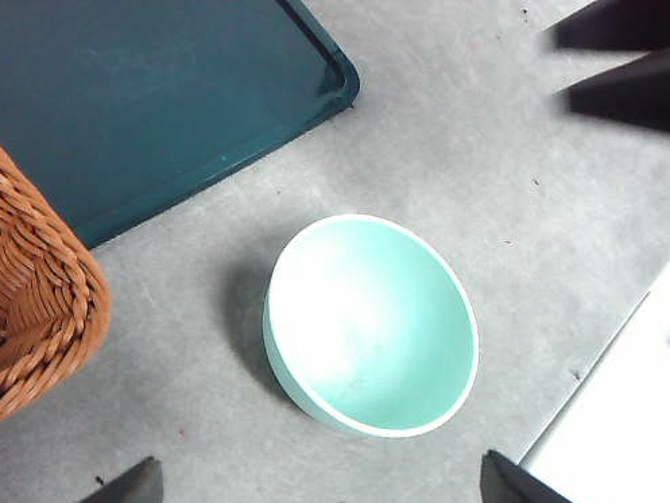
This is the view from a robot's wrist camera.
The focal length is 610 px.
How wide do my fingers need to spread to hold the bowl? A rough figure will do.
12 centimeters wide.
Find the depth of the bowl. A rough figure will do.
The camera is 38 centimeters from the bowl.
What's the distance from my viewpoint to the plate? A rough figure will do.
The depth is 35 centimeters.
